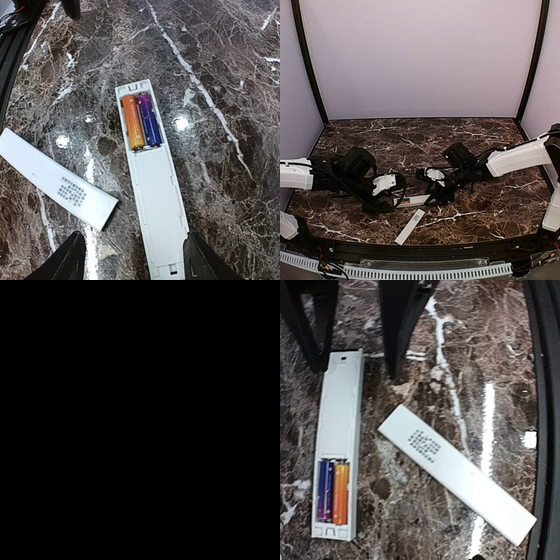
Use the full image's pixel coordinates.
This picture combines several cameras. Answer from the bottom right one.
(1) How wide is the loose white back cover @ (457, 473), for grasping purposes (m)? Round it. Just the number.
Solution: 0.03
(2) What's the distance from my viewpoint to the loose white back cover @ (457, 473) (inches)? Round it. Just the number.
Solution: 7
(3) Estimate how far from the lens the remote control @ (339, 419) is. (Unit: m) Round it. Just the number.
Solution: 0.18
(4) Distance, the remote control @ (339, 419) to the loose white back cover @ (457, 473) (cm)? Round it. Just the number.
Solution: 10
